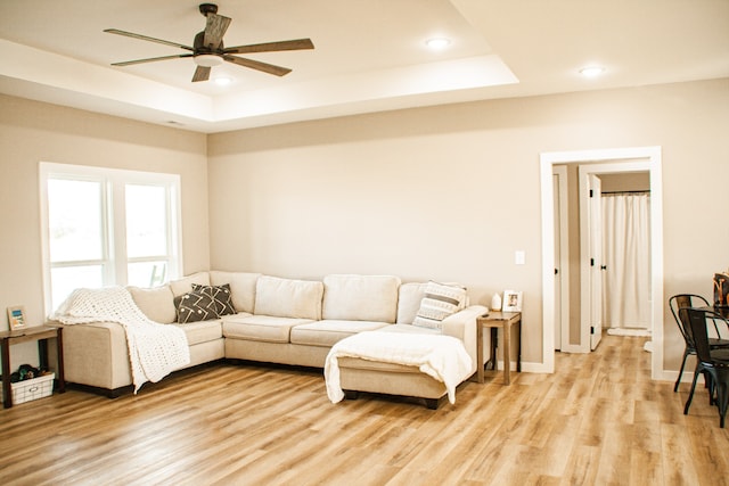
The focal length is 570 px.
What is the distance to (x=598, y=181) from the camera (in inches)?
265

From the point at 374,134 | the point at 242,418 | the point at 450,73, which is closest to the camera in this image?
the point at 242,418

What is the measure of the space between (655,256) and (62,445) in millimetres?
4818

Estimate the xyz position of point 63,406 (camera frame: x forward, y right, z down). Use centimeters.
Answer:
(458, -243, 132)

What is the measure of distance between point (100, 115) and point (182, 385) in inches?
112

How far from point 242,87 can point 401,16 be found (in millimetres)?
2473

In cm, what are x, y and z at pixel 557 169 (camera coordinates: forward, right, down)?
(627, 213, -82)

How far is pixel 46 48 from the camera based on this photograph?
454cm

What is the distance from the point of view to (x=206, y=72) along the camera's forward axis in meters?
4.07

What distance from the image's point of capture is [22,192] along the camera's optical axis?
5039 mm

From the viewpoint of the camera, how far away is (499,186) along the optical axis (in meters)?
5.44

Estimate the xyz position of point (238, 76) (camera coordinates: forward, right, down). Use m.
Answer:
(5.47, -1.21, -1.60)

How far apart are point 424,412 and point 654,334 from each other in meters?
2.24

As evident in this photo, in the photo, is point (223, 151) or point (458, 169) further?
point (223, 151)

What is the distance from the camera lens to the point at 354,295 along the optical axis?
229 inches

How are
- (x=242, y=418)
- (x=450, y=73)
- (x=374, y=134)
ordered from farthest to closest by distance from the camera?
(x=374, y=134)
(x=450, y=73)
(x=242, y=418)

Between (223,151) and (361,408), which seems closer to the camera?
(361,408)

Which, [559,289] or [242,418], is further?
[559,289]

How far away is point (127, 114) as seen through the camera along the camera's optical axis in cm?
583

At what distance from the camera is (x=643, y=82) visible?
191 inches

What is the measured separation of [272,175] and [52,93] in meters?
2.41

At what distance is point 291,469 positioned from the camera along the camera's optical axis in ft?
10.7

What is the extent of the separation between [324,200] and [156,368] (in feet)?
8.14
